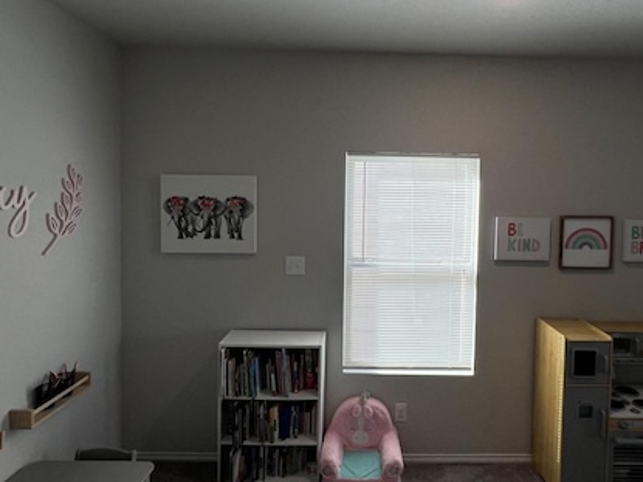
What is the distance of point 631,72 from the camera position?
2.95m

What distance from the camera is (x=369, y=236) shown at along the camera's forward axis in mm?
3268

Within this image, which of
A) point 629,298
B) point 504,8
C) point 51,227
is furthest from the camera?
point 629,298

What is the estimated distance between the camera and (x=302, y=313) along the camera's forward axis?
3.30 m

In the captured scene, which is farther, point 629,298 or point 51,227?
point 629,298

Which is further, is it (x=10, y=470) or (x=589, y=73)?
(x=589, y=73)

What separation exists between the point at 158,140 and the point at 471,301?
90.3 inches

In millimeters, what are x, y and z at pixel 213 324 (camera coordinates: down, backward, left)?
(535, -3347, 689)

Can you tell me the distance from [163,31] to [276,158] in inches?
38.1

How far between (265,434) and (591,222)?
2431 mm

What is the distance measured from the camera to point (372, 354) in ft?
11.0

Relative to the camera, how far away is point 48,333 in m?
2.64

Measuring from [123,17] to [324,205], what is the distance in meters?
1.53

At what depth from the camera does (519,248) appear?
122 inches

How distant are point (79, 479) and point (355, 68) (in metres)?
2.62

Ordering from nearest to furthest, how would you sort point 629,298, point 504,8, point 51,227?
point 504,8 < point 51,227 < point 629,298

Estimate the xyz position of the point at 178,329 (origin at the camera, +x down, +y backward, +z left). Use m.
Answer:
(0.56, -3.36, 0.91)

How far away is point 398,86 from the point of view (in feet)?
10.1

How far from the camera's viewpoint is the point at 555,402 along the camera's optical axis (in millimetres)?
2844

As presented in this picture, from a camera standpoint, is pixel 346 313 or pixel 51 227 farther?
pixel 346 313

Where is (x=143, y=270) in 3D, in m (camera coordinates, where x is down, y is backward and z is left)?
(0.18, -3.35, 1.13)

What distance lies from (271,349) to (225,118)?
1481mm

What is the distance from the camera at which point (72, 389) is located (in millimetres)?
2682
